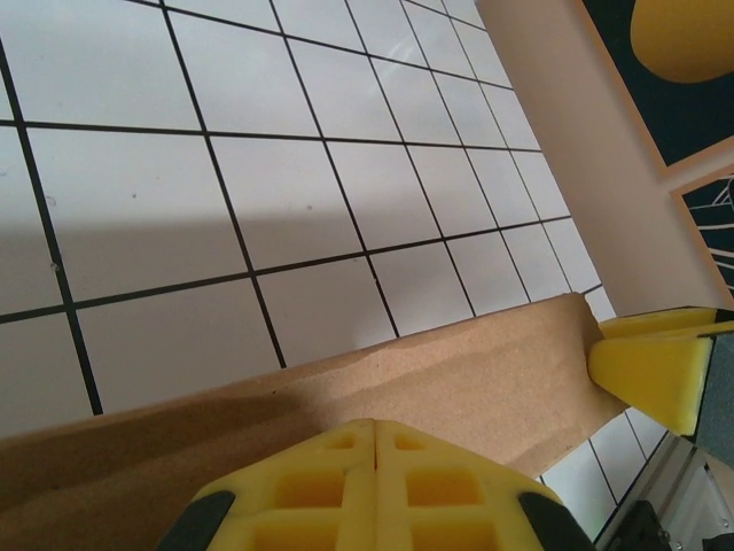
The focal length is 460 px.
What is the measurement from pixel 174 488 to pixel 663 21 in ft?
2.437

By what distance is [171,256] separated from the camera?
25.6cm

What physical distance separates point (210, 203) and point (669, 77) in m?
0.608

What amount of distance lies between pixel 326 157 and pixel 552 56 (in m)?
0.497

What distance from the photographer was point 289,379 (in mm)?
95

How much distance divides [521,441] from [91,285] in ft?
0.687

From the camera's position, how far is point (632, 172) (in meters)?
0.620

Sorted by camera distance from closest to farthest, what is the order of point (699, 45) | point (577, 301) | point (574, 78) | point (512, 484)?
point (512, 484), point (577, 301), point (699, 45), point (574, 78)

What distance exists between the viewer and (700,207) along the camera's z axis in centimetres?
57.4

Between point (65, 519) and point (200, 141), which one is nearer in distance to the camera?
point (65, 519)

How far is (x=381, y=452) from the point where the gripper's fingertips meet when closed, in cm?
1.9

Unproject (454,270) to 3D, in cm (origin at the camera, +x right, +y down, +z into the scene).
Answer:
(8.2, -0.7, 41.3)

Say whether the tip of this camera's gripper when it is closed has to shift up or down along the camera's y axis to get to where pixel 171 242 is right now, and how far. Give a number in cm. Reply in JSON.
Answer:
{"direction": "up", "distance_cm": 5.4}

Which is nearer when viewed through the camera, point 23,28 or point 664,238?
point 23,28

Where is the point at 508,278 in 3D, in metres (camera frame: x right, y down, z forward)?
(0.147, 0.000, 0.465)

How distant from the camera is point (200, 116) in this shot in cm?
30.0

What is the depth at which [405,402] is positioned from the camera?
0.367 feet

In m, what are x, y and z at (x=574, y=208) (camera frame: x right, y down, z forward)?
(0.312, -0.104, 0.673)

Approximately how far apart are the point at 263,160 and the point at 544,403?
9.82 inches

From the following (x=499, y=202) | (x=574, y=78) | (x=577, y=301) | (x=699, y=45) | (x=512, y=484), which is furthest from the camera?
(x=574, y=78)

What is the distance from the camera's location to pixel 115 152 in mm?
256

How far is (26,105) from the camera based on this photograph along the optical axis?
23.5 cm

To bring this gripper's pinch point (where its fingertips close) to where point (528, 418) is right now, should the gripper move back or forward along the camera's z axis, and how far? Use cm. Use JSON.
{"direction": "forward", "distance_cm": 4.6}

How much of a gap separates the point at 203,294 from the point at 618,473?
0.455 m

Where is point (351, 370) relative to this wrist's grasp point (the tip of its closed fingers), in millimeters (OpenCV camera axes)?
(-4, -13, 11)

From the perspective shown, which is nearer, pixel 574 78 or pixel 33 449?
pixel 33 449

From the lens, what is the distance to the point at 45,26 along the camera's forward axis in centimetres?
25.6
